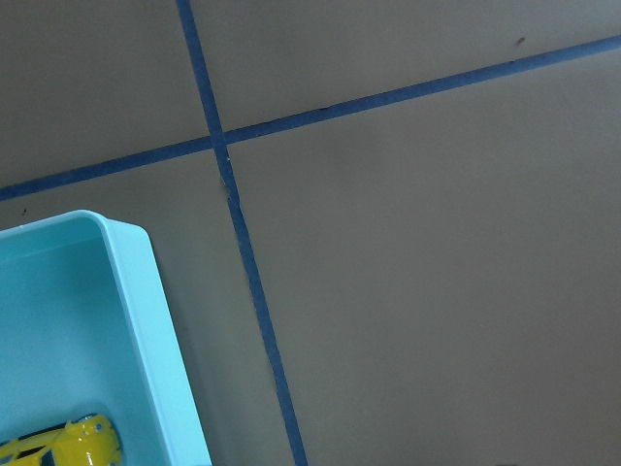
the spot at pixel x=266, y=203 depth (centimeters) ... 36.8
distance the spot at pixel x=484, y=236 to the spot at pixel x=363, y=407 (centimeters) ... 17.7
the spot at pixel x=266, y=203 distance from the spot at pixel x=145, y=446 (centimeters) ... 22.0
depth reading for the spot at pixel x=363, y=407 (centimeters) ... 37.6
